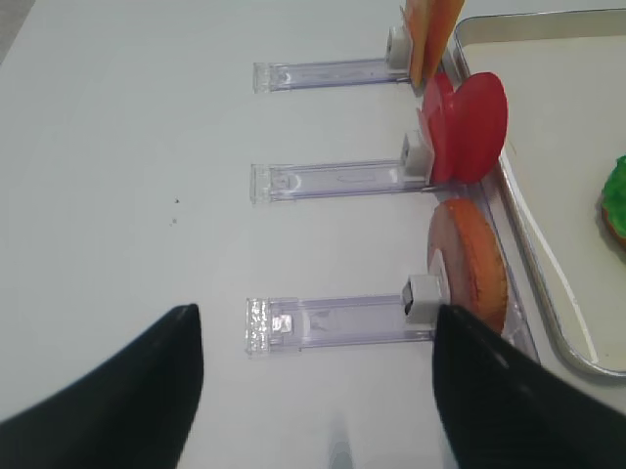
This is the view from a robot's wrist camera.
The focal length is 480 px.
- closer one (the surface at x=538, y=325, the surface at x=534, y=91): The surface at x=538, y=325.
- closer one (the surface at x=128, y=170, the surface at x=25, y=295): The surface at x=25, y=295.
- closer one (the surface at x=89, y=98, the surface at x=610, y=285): The surface at x=610, y=285.
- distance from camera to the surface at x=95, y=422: 0.069 metres.
